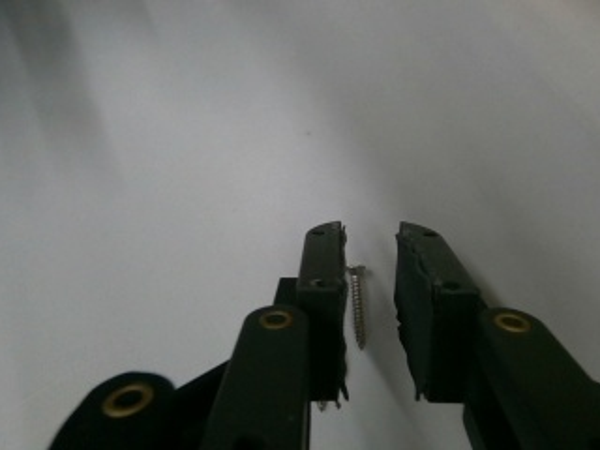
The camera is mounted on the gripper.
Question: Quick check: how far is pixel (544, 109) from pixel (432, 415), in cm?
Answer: Approximately 11 centimeters.

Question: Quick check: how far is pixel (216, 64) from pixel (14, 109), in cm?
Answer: Approximately 9 centimeters.

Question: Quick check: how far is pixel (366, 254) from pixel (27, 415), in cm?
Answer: Approximately 12 centimeters.

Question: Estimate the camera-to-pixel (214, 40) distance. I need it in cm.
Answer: It's about 17 centimeters away.

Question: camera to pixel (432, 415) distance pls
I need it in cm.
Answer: About 11 centimeters from the camera.

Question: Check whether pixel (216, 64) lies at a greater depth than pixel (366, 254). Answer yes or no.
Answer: yes

